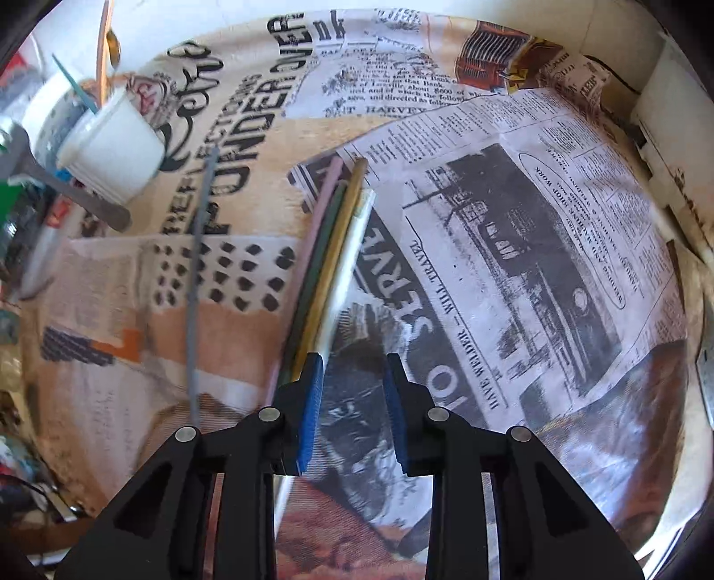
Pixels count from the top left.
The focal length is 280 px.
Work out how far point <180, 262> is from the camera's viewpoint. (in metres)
0.163
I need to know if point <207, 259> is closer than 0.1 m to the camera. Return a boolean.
false
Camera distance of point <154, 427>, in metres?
0.133
